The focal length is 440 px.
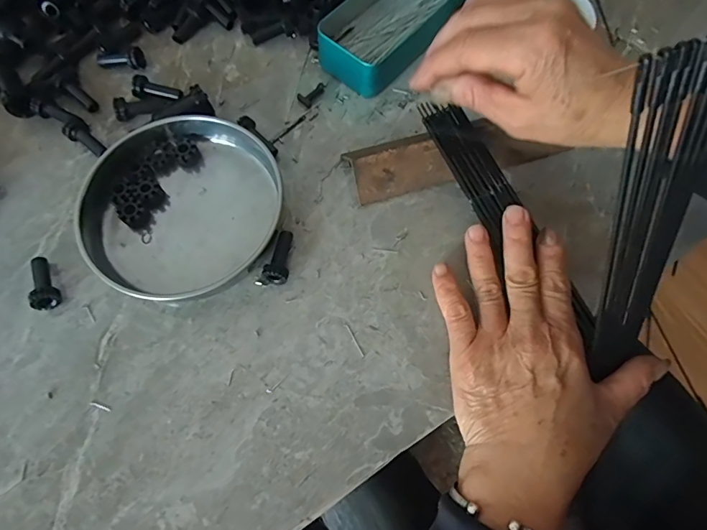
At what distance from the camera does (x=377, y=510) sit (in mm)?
442

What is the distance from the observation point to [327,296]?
1.010 ft

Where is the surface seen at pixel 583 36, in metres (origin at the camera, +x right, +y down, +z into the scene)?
(0.122, -0.121, 0.233)

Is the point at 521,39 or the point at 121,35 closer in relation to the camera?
the point at 521,39

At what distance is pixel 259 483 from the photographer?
26.4cm

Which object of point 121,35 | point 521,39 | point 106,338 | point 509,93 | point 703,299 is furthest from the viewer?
point 703,299

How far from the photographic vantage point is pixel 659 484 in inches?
16.78

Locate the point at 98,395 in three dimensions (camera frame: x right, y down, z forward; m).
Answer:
(-0.165, 0.084, 0.285)

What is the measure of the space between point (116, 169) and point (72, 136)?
0.058 meters

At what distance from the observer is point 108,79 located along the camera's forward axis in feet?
1.260

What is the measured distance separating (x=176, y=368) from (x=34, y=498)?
0.106m

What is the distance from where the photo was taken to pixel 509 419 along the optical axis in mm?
249

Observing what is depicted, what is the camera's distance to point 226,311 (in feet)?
0.999

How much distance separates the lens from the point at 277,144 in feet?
1.171

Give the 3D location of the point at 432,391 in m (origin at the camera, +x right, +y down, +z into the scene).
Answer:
(0.051, 0.082, 0.285)

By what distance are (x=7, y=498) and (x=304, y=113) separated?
0.330 metres

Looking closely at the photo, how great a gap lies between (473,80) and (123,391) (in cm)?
29.3

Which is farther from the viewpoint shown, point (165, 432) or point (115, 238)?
point (115, 238)

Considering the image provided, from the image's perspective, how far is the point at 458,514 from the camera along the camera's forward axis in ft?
0.766

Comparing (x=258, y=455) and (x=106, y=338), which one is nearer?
(x=258, y=455)

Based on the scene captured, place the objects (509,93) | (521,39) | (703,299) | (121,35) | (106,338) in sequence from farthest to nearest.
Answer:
(703,299) > (121,35) > (106,338) > (509,93) > (521,39)

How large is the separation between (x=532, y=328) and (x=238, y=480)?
0.654 ft

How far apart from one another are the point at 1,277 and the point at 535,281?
14.63 inches
